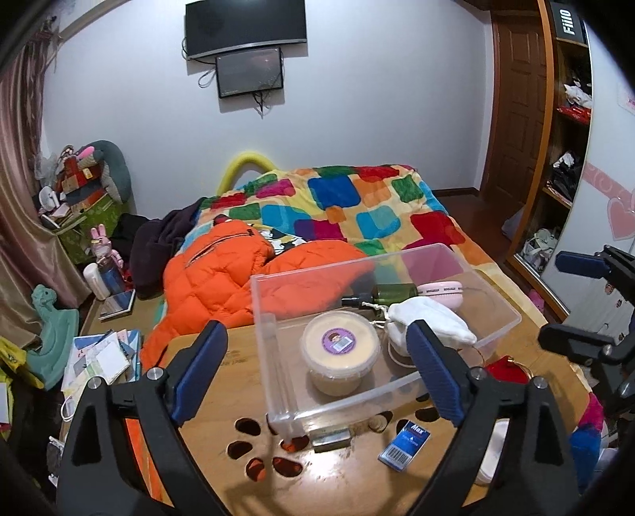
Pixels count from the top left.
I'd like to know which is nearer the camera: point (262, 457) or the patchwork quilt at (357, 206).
Point (262, 457).
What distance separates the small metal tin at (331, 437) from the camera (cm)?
16.1 cm.
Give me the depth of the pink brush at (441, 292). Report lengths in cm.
25.0 cm.
